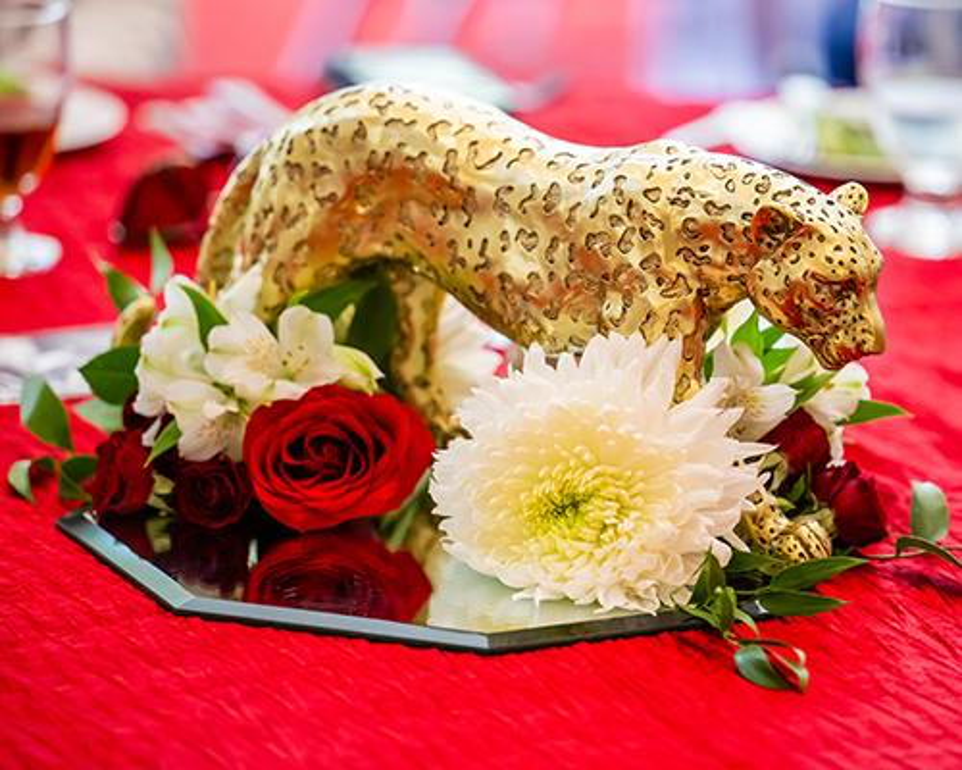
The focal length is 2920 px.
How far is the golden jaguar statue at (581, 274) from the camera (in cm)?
110.6
